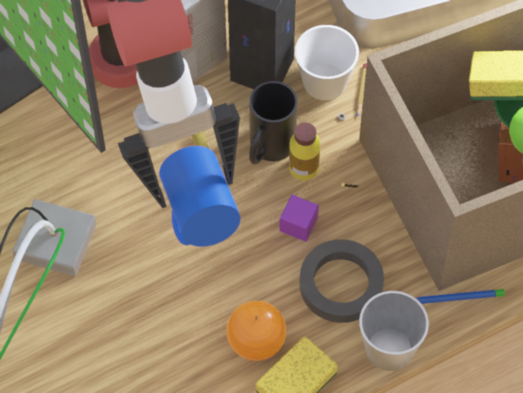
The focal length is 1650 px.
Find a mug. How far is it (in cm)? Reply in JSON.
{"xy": [198, 197], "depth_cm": 196.6}
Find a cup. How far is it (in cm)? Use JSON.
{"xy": [326, 60], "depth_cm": 242.0}
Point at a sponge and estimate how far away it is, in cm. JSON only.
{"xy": [299, 371], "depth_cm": 217.2}
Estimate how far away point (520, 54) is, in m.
2.210
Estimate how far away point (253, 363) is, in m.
2.208
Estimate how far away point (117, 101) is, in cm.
240.0
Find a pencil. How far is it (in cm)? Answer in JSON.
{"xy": [360, 89], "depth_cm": 239.9}
